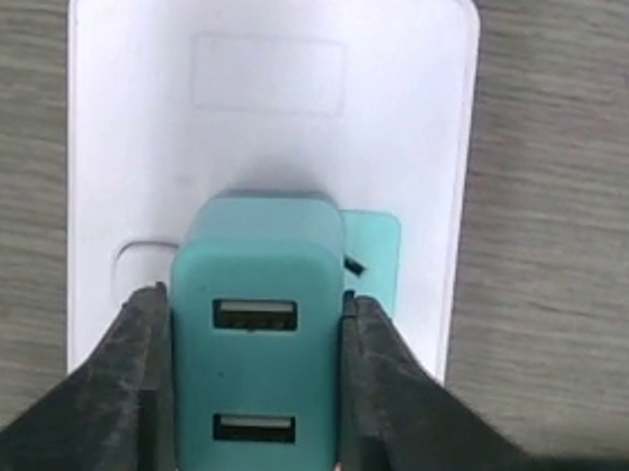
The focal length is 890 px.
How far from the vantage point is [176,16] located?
0.164 metres

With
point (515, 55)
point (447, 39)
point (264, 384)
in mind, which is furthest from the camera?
point (515, 55)

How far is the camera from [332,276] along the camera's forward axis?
130mm

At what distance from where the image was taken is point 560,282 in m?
0.206

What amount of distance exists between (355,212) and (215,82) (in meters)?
0.037

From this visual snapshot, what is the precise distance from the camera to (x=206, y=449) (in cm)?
13.2

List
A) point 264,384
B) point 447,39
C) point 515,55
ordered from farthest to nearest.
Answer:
1. point 515,55
2. point 447,39
3. point 264,384

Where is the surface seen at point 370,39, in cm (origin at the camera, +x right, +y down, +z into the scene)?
(1.0, -3.7, 16.4)

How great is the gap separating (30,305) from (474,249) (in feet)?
0.347

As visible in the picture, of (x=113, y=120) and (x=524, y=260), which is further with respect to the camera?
(x=524, y=260)

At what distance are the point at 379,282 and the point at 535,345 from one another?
5.5 cm

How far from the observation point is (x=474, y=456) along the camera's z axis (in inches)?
3.14

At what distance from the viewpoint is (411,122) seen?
0.168m

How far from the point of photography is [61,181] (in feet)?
0.664

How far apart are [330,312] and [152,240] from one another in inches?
2.24

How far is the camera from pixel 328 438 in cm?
13.2

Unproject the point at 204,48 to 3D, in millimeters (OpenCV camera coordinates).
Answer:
(-21, -35, 165)

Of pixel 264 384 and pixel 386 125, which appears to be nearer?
pixel 264 384

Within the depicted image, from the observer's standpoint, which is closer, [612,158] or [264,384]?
[264,384]

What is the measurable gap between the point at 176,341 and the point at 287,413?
0.020 metres

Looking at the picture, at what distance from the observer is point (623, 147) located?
7.80 inches

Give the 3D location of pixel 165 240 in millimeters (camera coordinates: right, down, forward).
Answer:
(-29, 1, 174)

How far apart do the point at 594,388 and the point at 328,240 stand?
0.347ft
